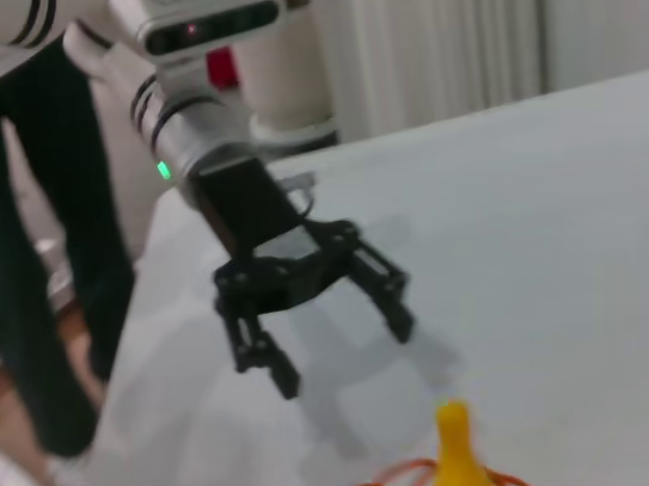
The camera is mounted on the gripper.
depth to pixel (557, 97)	728 millimetres
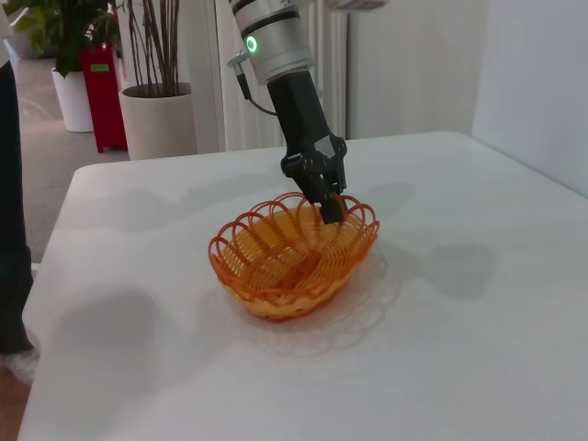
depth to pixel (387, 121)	1412 millimetres
